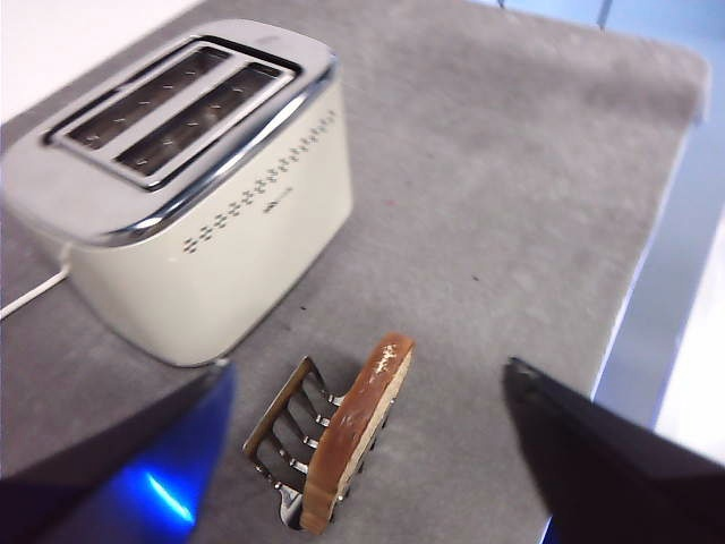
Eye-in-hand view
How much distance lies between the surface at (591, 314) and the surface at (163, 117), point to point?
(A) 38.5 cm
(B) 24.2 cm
A
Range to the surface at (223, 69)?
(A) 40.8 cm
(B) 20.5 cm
A
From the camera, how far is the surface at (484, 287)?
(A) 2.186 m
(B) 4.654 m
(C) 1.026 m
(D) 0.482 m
D
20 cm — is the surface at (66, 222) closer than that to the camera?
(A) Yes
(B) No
B
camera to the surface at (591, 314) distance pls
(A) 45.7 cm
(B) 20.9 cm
A
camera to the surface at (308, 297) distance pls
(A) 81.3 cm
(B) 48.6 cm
B
